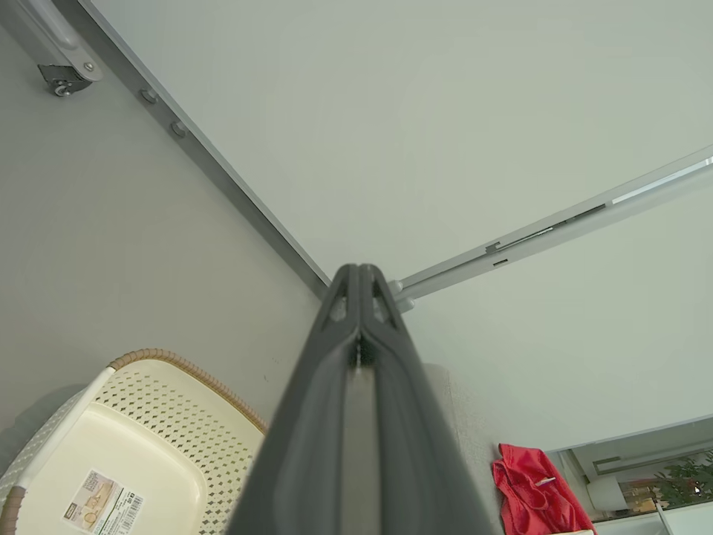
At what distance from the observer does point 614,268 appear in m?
0.861

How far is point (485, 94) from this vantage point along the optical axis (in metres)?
0.650

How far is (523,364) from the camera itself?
109.2 centimetres

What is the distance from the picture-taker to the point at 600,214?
2.572 ft

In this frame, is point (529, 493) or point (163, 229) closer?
point (529, 493)

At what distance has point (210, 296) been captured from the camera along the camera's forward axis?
2.256 feet

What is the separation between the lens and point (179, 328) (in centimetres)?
60.4

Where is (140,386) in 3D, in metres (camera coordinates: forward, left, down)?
(0.442, 0.266, 0.148)

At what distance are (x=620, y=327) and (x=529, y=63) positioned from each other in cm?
74.3

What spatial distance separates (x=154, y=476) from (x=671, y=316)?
1192 millimetres

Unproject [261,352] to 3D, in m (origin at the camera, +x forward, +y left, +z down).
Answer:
(0.744, 0.193, 0.173)

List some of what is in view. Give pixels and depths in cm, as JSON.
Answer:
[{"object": "plant", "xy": [696, 475], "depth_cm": 387.4}]

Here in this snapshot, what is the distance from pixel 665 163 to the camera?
0.705 meters

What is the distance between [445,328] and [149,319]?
0.738 metres

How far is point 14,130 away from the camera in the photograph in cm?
48.6

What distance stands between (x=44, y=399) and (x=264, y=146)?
0.552 meters

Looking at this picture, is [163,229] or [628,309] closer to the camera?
[163,229]
